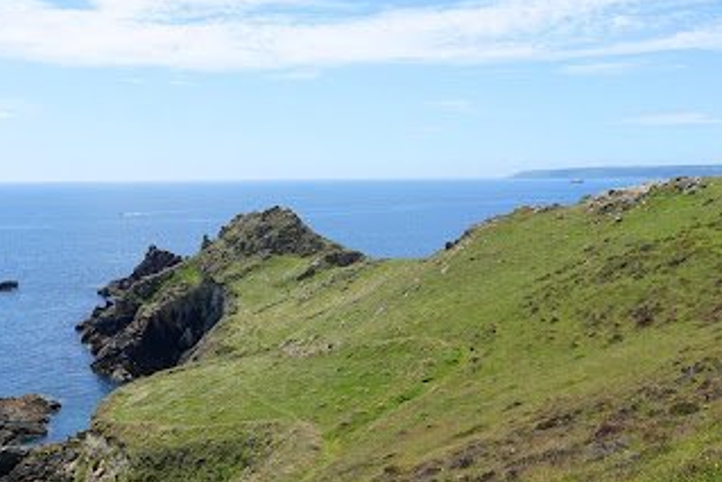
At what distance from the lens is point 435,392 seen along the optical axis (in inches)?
2875

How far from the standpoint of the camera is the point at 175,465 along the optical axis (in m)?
70.3

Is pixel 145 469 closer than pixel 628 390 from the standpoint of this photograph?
No

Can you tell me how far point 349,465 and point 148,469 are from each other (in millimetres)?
20537

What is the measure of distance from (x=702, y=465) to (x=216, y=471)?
47.0 meters

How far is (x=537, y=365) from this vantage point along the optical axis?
234 feet

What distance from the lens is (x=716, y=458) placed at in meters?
29.2

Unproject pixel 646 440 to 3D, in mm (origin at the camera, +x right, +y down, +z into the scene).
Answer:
(11695, 8226, 36306)

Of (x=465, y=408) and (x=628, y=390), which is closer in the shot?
(x=628, y=390)

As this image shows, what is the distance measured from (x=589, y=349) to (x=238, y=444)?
29.3m

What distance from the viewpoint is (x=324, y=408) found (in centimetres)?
7631

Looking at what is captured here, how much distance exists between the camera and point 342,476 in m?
55.1

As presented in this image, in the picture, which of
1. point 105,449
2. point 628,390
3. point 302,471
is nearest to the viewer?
point 628,390

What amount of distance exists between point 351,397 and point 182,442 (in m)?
15.1

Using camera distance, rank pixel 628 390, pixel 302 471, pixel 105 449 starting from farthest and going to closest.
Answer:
pixel 105 449, pixel 302 471, pixel 628 390

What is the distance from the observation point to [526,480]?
35.3 meters

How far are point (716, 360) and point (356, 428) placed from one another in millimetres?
28818

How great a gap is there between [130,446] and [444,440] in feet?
102

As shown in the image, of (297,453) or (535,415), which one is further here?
(297,453)

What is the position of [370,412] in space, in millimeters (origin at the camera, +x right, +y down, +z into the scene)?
(726, 14206, 72431)

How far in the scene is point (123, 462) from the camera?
73403 millimetres

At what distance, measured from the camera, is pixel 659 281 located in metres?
79.7

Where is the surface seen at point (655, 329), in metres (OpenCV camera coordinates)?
(23.22, 7.09, 70.46)
